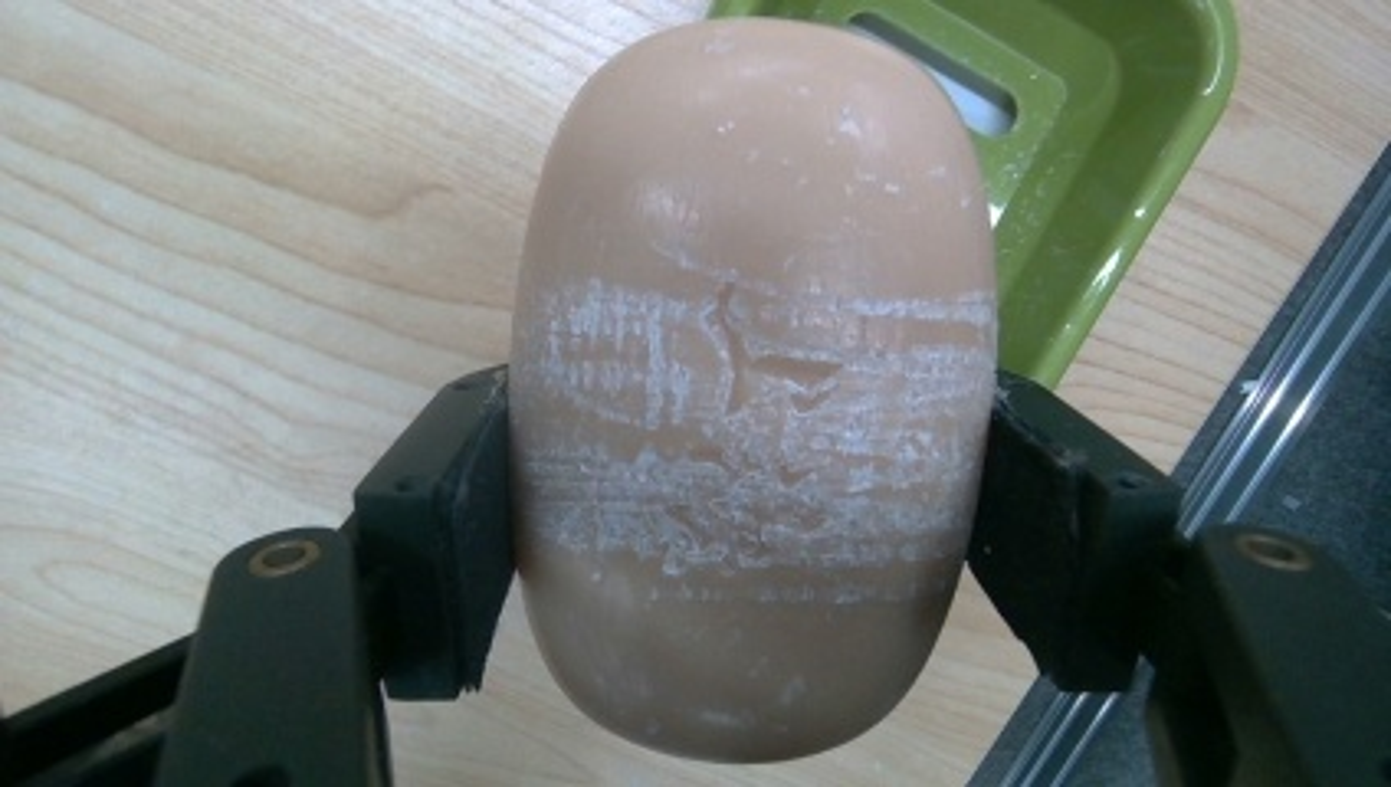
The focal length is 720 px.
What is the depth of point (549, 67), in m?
0.15
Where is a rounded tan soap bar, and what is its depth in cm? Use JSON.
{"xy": [749, 395], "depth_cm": 7.0}
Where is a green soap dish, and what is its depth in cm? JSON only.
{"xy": [1097, 77], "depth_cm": 14.4}
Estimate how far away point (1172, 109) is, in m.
0.13
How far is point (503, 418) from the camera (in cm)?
8.5
